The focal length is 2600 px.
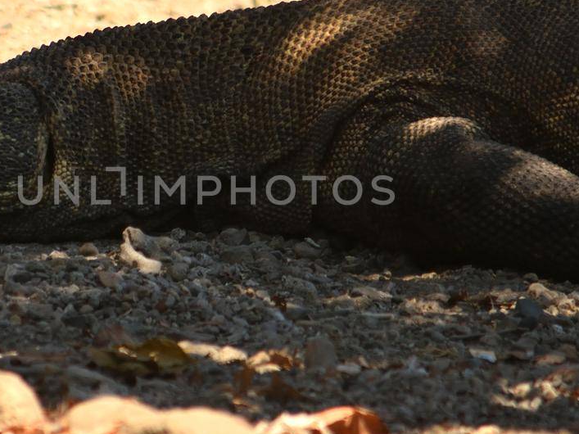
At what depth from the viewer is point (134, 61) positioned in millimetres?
9699

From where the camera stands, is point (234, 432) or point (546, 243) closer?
point (234, 432)

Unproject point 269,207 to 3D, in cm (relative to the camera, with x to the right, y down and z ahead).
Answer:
(-7, -3, 945)

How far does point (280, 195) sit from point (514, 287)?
141 centimetres

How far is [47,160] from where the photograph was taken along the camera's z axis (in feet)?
30.8

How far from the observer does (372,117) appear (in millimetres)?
9246

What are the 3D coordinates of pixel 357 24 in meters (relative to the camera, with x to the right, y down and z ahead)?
(0.25, -0.71, 9.52)

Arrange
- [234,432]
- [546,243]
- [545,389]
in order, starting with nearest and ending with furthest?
[234,432], [545,389], [546,243]

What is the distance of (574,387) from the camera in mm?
6878

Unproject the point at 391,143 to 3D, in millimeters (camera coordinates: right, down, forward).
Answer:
(348, -251, 8920)

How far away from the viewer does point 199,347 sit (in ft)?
23.1

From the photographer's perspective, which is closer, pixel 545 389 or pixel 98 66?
pixel 545 389

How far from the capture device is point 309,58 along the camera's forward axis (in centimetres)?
946

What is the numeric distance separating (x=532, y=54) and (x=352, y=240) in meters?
0.95

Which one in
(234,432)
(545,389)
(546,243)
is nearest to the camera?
(234,432)

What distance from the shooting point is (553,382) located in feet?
22.7

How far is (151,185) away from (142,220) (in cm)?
13

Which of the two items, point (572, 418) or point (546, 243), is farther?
point (546, 243)

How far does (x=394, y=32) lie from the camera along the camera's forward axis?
9.42 m

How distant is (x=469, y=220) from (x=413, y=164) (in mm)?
362

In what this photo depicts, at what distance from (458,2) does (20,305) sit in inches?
105

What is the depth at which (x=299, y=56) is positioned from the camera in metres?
9.48

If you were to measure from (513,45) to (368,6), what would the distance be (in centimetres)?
67
